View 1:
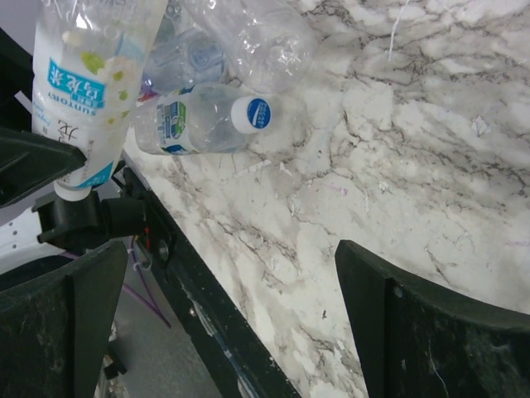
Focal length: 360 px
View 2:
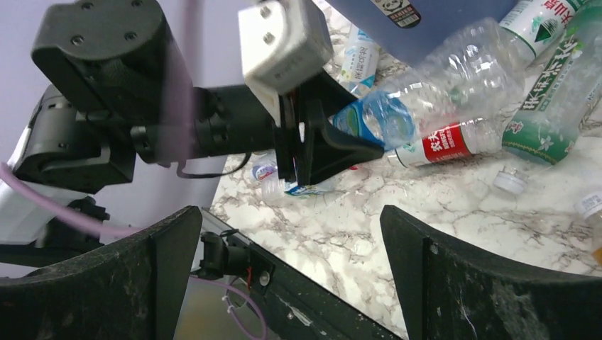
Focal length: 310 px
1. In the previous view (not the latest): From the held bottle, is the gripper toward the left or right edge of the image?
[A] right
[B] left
[A] right
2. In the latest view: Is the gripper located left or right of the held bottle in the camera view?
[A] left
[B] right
[A] left
